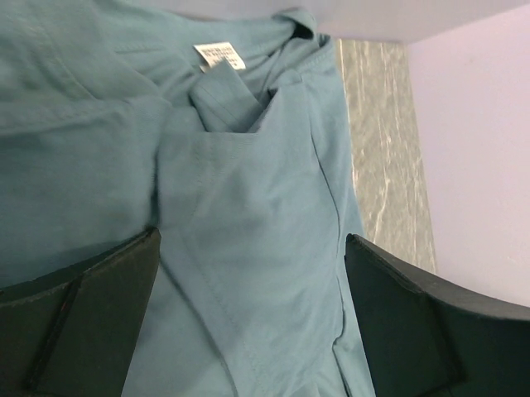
(1) Looking at the image, does the cloth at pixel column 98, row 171 sit to the right of the end effector? Yes or no?
Solution: no
